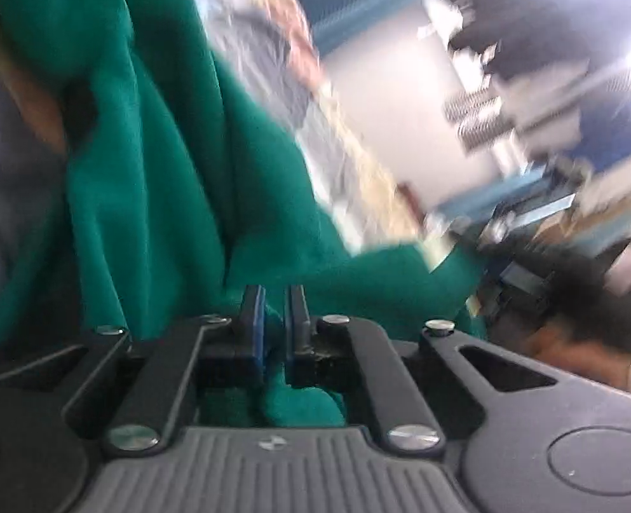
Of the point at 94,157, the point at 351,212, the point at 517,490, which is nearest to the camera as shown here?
the point at 517,490

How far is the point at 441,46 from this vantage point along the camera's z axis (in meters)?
2.29

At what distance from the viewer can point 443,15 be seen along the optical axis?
2.19m

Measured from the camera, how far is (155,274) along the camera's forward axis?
0.770 feet

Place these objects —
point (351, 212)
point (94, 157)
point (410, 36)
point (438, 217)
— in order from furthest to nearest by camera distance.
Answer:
point (438, 217)
point (410, 36)
point (351, 212)
point (94, 157)

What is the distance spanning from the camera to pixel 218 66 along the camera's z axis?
0.967 ft

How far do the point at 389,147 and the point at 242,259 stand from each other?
251.4 cm

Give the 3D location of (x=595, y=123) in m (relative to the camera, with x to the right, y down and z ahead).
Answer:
(1.192, -0.514, 1.714)

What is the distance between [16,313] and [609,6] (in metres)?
1.69

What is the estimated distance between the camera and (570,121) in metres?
1.79

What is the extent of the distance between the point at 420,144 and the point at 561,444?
2.73 m

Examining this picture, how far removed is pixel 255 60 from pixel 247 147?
36.5 centimetres

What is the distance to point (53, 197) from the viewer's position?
0.21 meters

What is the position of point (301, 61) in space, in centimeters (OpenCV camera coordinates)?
(-2.1, -33.4, 77.9)

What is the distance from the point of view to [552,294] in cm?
34.5

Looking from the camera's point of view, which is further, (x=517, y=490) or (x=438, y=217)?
(x=438, y=217)

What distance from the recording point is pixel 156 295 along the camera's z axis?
0.23 m

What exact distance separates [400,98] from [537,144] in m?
0.90

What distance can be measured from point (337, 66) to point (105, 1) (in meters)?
2.42

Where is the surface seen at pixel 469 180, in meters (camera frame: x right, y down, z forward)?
(0.931, -0.437, 2.747)

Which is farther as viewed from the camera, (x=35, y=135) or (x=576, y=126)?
(x=576, y=126)

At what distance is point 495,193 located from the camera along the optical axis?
2.62m

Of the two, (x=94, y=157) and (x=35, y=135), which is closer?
(x=94, y=157)
